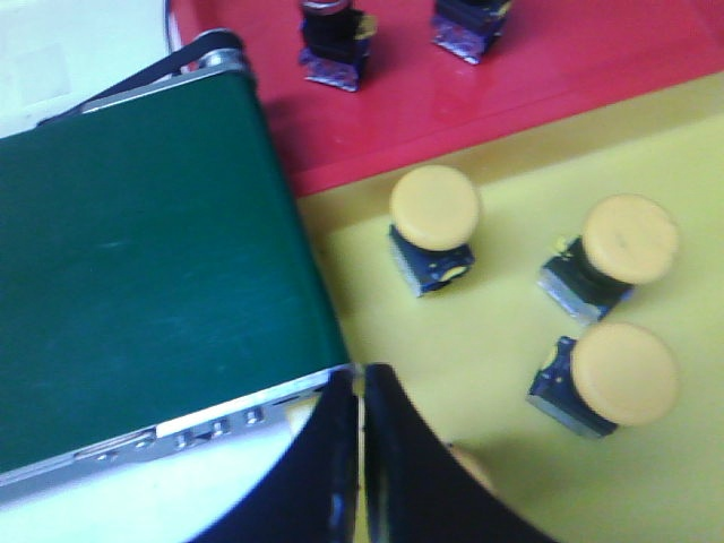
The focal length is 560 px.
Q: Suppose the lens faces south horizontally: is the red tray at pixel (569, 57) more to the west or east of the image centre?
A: west
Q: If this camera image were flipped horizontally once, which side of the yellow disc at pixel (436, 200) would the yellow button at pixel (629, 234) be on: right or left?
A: left
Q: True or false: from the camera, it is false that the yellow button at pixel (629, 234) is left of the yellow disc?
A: true
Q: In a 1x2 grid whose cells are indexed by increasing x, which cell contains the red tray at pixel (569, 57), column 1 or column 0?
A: column 1
